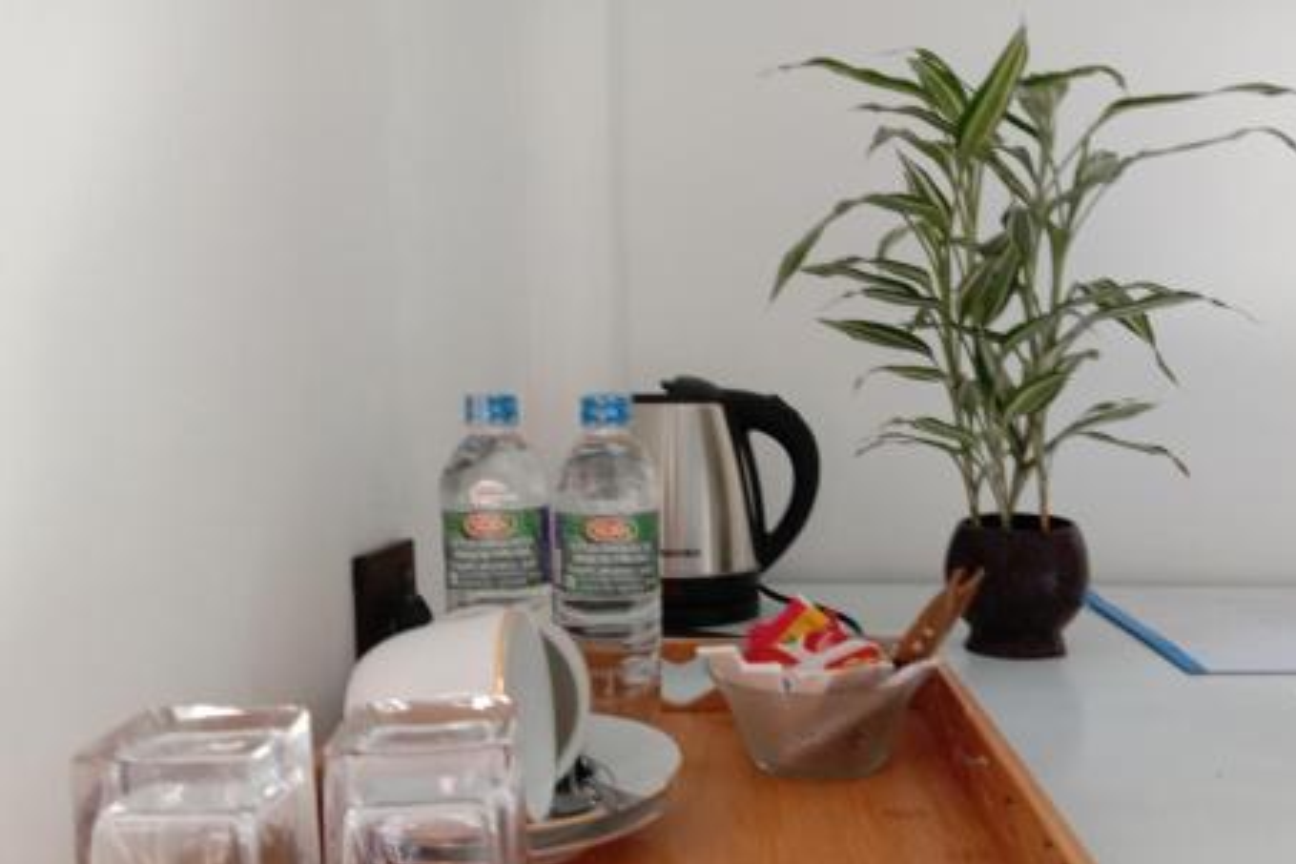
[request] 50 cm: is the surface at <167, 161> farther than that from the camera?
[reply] Yes
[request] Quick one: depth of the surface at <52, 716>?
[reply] About 70.5 cm from the camera.
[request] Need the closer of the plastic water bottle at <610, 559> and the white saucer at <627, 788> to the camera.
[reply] That's the white saucer.
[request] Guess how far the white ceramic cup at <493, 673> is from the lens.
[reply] Looks like 74.8 cm.
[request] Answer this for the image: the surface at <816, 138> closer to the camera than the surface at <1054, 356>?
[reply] No
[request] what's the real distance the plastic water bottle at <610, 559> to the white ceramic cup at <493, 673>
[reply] They're about 23.1 cm apart.
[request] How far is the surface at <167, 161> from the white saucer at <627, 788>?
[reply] roughly 31.7 cm
